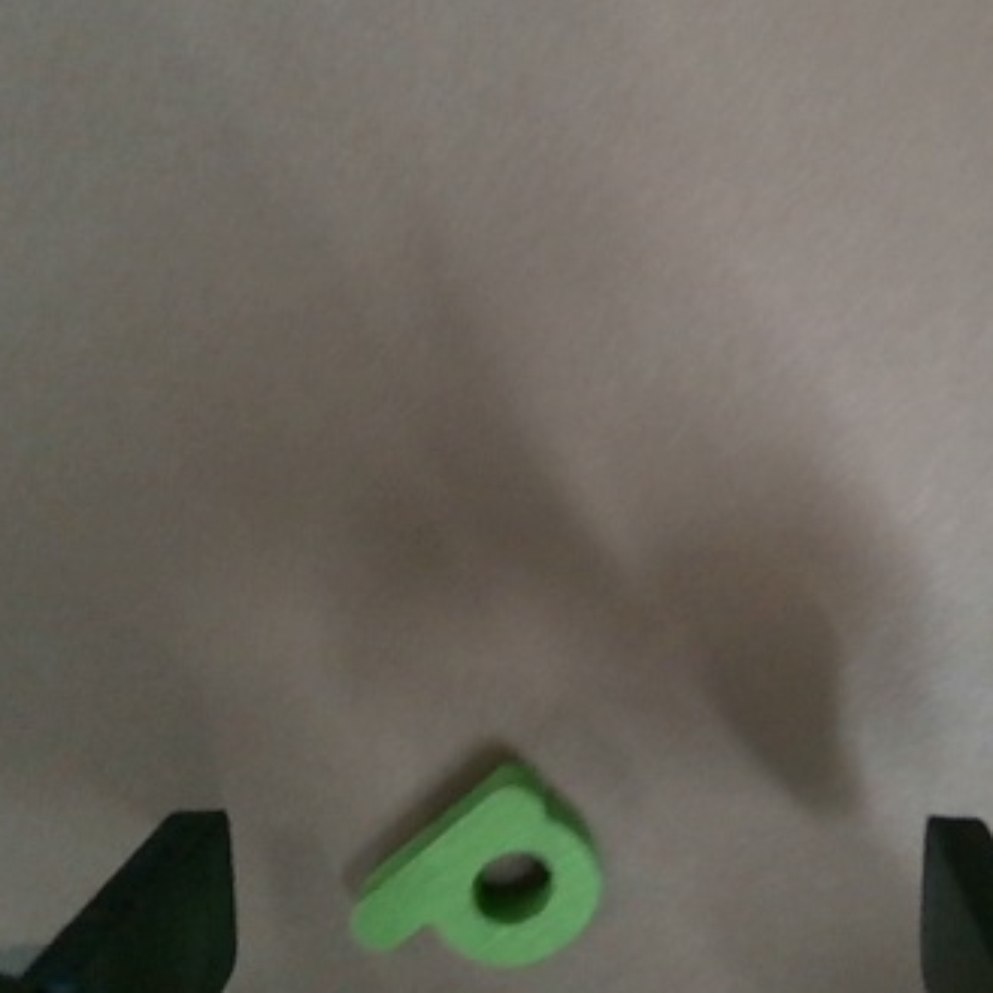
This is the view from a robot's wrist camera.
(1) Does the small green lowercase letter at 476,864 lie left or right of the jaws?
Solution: Left
